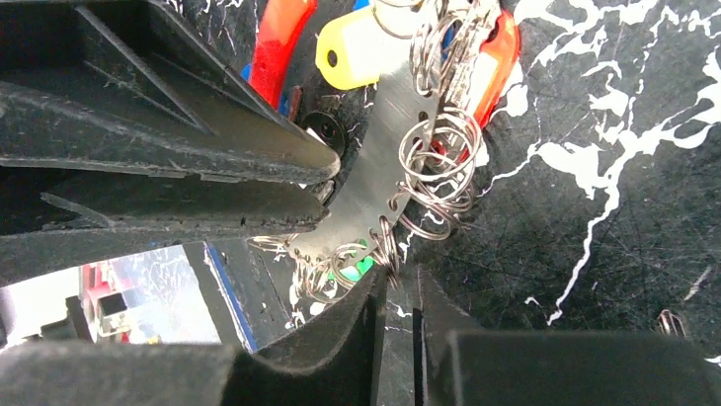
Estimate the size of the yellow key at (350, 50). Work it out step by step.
True size ≈ 2.1 cm
Endpoints: (337, 18), (365, 85)
Size in pixels = sqrt((365 - 337)^2 + (85 - 18)^2) = 73 px
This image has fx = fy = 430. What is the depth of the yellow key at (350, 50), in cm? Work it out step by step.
Depth = focal length * true size / size in pixels = 430 * 2.1 / 73 = 12.4 cm
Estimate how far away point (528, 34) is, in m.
0.11
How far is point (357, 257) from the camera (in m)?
0.17
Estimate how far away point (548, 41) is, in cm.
10.7
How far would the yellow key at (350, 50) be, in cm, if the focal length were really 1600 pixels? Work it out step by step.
Depth = focal length * true size / size in pixels = 1600 * 2.1 / 73 = 46.0 cm
